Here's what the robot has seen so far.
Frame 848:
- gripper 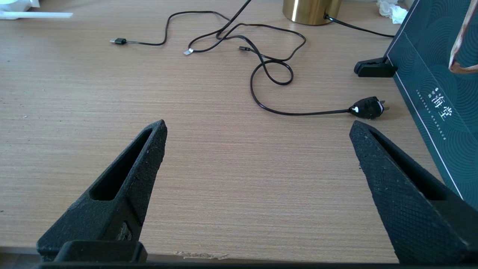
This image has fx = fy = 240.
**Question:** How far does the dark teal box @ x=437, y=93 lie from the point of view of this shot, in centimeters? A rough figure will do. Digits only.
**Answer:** 31

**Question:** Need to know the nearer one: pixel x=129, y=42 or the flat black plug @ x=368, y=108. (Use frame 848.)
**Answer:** flat black plug @ x=368, y=108

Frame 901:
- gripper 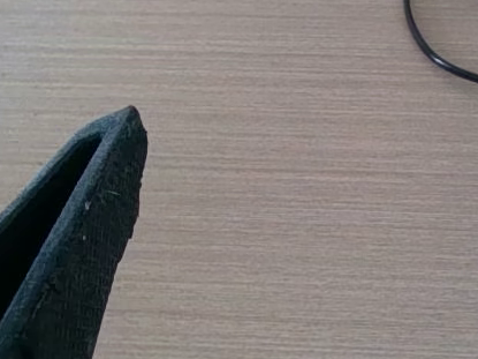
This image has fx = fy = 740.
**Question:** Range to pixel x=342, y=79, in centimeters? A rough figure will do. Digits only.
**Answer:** 35

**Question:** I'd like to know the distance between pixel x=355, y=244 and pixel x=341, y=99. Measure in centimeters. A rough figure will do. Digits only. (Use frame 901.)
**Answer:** 8

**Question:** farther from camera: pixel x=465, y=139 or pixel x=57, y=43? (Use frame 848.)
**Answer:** pixel x=57, y=43

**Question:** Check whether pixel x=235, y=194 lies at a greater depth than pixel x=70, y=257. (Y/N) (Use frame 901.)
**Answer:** Y.

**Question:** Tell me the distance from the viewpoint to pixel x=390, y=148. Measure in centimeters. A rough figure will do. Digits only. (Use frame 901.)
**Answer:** 32

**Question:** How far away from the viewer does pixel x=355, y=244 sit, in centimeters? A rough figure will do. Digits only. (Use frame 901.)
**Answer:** 30

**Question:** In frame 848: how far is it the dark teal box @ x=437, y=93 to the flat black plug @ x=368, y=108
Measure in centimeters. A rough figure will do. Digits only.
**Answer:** 8

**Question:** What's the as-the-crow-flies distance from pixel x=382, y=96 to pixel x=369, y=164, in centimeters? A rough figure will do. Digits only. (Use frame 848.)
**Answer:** 32

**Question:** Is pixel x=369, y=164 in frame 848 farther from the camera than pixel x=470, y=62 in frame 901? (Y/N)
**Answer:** N.

